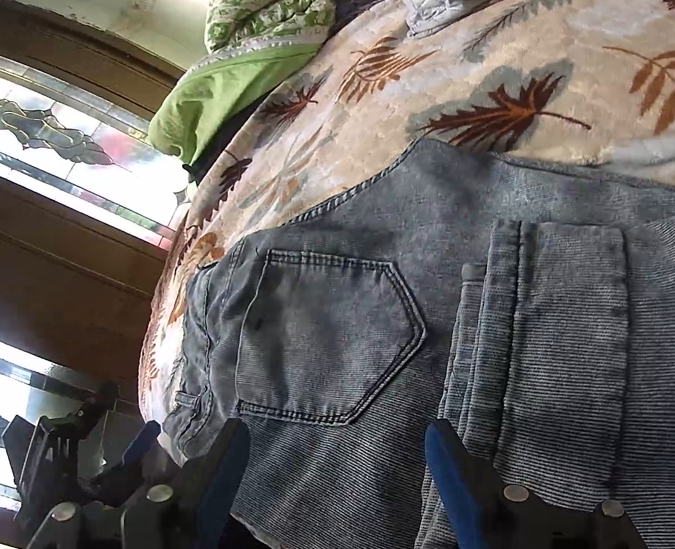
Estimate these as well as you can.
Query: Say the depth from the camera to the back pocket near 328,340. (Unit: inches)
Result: 7.7
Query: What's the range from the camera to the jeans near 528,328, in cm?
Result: 12.0
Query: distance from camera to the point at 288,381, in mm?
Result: 197
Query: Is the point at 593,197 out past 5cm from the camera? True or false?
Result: True
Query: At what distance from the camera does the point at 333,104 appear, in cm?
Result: 38.9
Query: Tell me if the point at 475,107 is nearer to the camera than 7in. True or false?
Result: False
